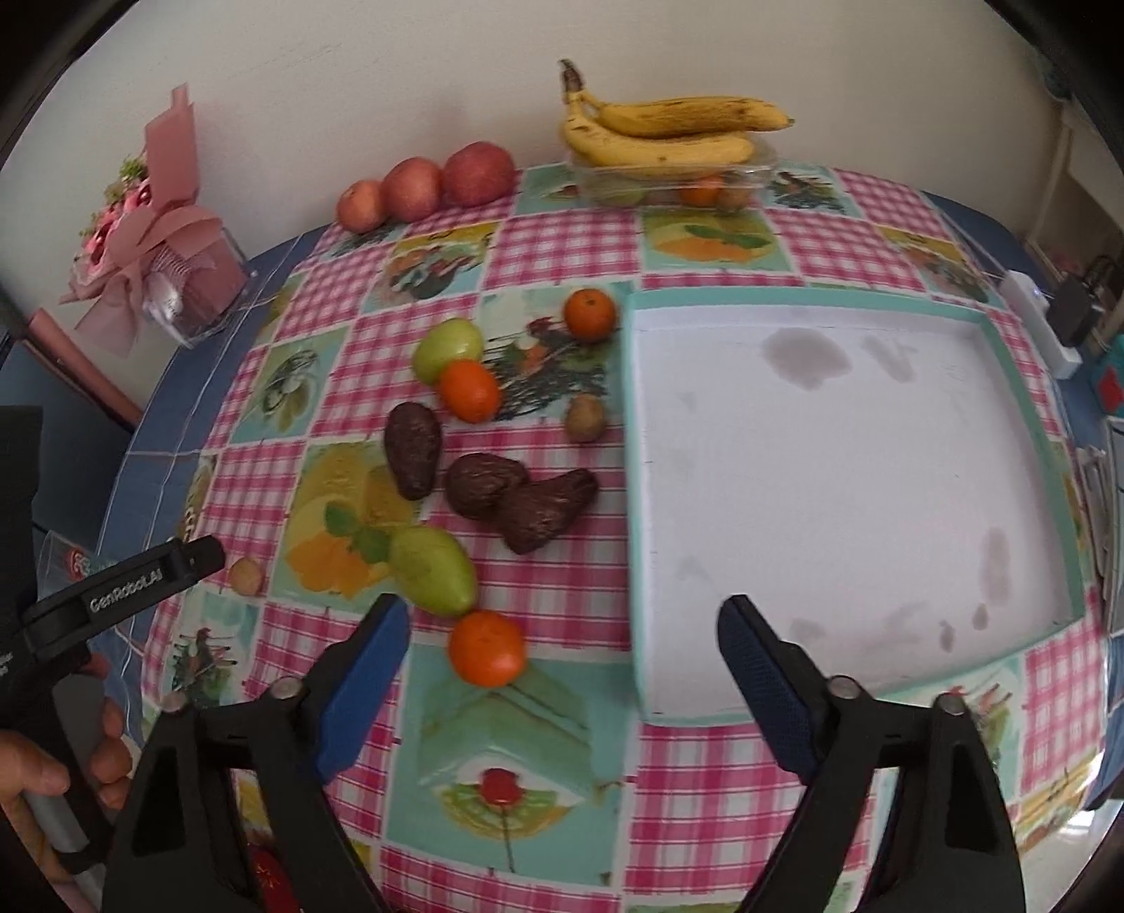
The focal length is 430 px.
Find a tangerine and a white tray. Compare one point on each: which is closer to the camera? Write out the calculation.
Tangerine: pixel (470, 394), depth ≈ 23.7 cm
White tray: pixel (841, 458), depth ≈ 20.3 cm
Compare the depths: 20.3 < 23.7
Closer to the camera: white tray
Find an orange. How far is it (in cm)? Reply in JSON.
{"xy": [485, 642], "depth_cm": 17.7}
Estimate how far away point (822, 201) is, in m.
0.312
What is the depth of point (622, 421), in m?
0.244
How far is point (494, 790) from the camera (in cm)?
16.7
